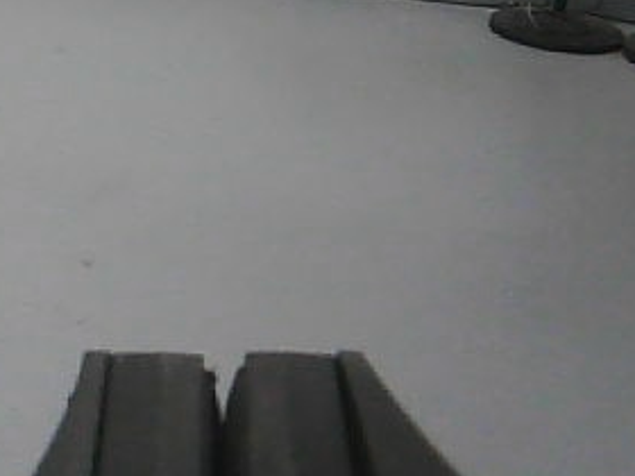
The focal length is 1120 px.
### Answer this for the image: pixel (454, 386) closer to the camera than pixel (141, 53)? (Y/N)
Y

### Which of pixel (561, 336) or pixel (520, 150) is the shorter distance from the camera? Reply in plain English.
It's pixel (561, 336).

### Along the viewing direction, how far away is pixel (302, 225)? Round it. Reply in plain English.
Around 7 ft.

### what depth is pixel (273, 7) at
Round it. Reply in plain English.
Close to 11 ft.

